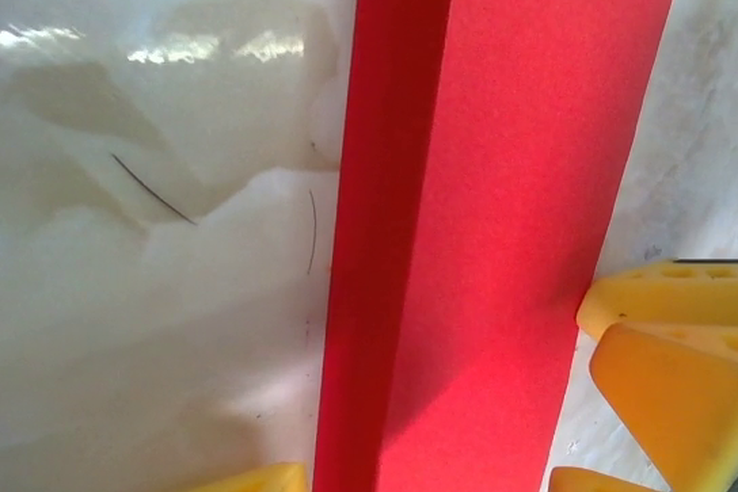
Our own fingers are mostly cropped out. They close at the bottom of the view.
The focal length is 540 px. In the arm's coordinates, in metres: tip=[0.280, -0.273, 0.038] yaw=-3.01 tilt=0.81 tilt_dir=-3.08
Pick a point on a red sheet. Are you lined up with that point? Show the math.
Red sheet: pixel (493, 115)
Where the gripper would land if lowered vertically: (365, 441)
Offset right in the image ~ 0.034 m
Offset up in the image ~ 0.057 m
Image right, in the arm's axes = (cos(yaw), sin(yaw)) = (cos(-3.01), sin(-3.01)) = (-0.991, -0.131)
Image up, in the arm's axes = (-sin(yaw), cos(yaw)) = (0.131, -0.991)
Move = offset right * image right + offset up * image up = 0.034 * (-0.991, -0.131) + 0.057 * (0.131, -0.991) = (-0.026, -0.061) m
New position = tip + move = (0.280, -0.273) + (-0.026, -0.061) = (0.254, -0.334) m
Length of the move = sqrt((-0.026)**2 + (-0.061)**2) = 0.066 m
Lined up (within 0.02 m)? 0.066 >= 0.02, so no
